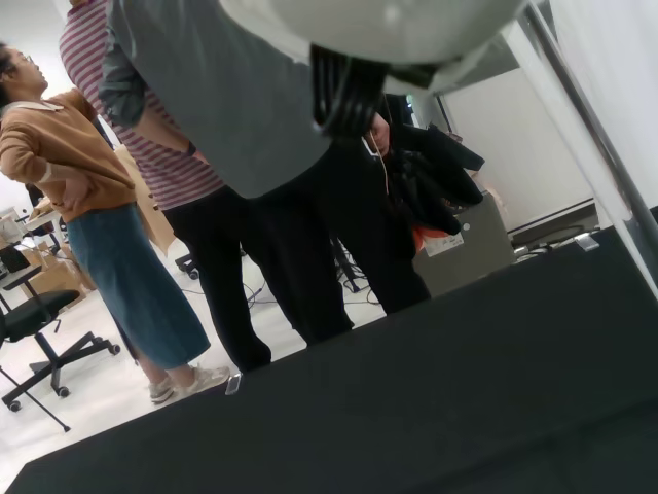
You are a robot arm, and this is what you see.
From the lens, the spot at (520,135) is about 2.40m away.
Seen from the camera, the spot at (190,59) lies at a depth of 1.39m.
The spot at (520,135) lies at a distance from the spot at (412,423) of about 1.99m.
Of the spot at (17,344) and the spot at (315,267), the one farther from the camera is the spot at (17,344).
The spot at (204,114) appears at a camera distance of 1.46m.
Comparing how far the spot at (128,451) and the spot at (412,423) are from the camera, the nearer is the spot at (412,423).
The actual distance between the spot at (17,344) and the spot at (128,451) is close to 4.55m.
